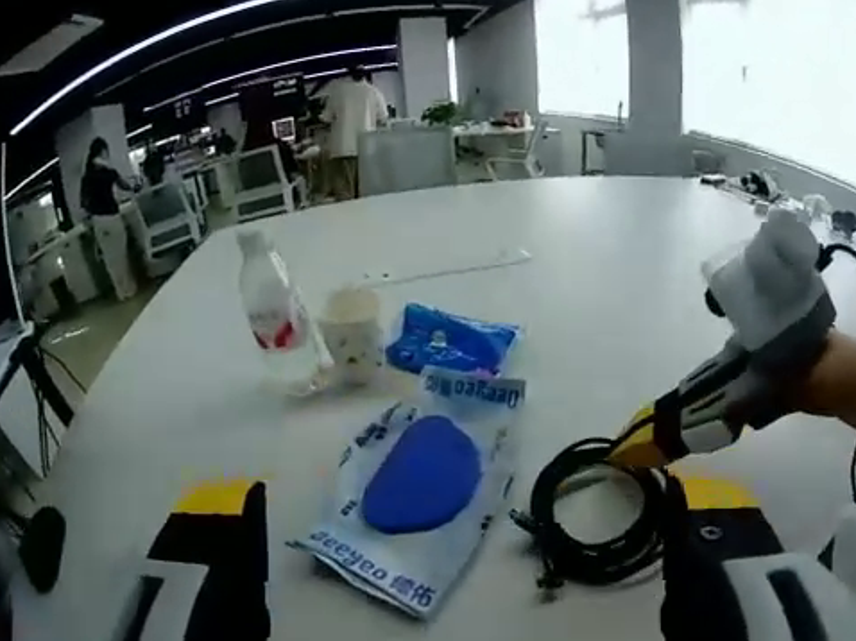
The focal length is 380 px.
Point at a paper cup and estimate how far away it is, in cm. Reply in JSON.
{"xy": [351, 332], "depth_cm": 33.0}
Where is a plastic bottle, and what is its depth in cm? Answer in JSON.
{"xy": [287, 339], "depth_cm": 31.8}
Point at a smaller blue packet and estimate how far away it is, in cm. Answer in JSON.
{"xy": [436, 339], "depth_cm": 40.9}
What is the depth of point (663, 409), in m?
0.23
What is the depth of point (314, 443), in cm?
30.6
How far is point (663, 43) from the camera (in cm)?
206.0
